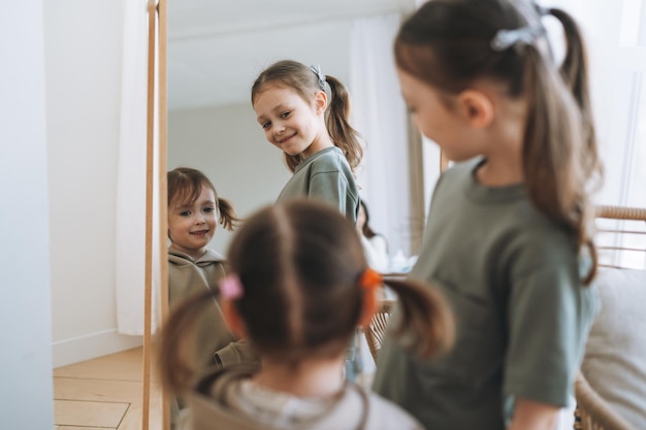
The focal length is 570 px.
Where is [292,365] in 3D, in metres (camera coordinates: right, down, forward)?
(-0.04, 0.17, 0.66)

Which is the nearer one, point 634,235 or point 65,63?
point 634,235

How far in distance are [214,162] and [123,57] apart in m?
1.19

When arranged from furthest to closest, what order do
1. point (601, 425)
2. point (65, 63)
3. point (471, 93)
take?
point (65, 63) > point (601, 425) > point (471, 93)

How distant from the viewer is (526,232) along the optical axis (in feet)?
2.20

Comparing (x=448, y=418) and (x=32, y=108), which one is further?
(x=32, y=108)

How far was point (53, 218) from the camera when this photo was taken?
2.39m

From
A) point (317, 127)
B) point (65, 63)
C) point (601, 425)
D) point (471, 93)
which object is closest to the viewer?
point (471, 93)

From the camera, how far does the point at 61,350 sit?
2.41 meters

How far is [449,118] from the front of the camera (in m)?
0.72

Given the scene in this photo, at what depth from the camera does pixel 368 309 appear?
2.20ft

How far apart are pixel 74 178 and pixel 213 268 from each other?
52.3 inches

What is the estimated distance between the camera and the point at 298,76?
4.22 feet

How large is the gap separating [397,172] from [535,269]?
1.07 m

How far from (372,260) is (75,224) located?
4.64 ft

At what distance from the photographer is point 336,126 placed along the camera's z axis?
57.4 inches

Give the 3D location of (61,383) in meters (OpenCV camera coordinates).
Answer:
(-1.01, 0.65, 2.22)

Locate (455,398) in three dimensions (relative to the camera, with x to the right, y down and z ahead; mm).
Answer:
(177, 245, 768)

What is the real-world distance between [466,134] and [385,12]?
3.04 feet

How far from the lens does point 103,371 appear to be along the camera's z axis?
2.34 metres

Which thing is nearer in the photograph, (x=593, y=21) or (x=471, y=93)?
(x=471, y=93)

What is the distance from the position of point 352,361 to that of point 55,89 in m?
1.82

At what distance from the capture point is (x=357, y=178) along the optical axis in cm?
172
